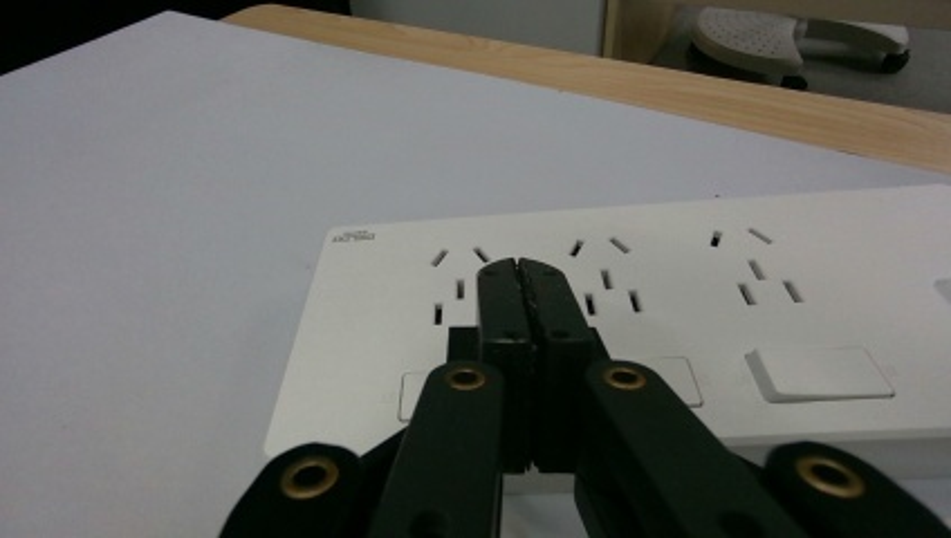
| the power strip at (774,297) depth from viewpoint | 0.135 metres |
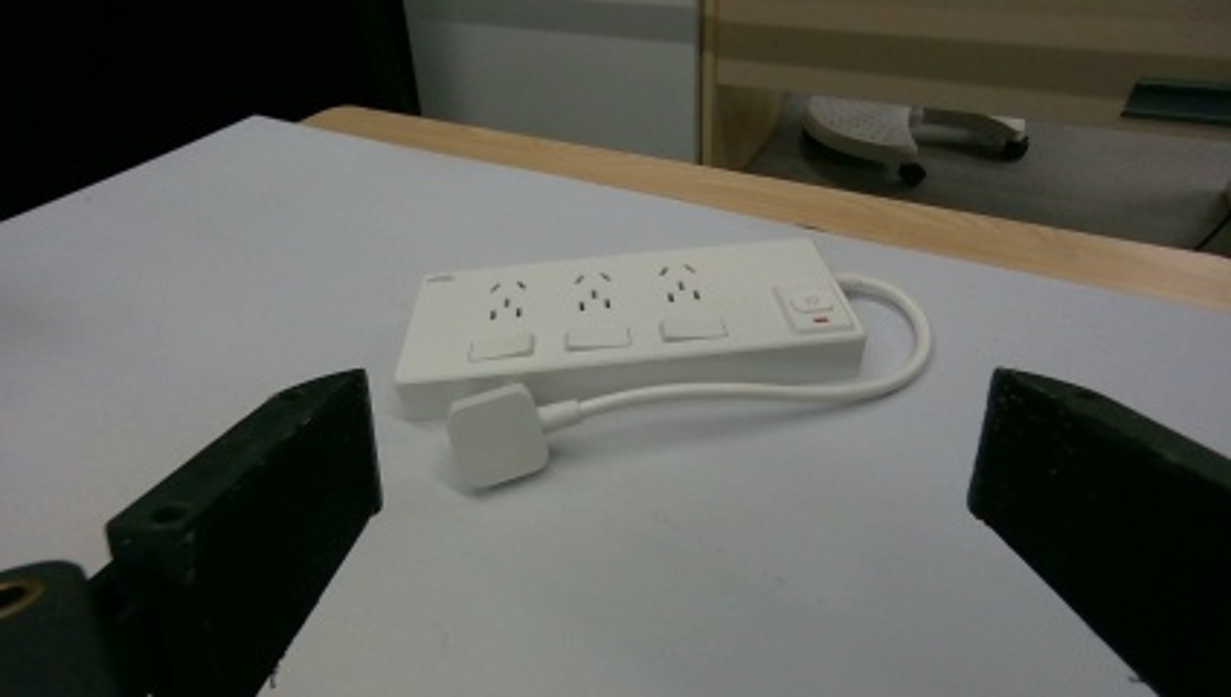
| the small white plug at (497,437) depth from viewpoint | 0.251 metres |
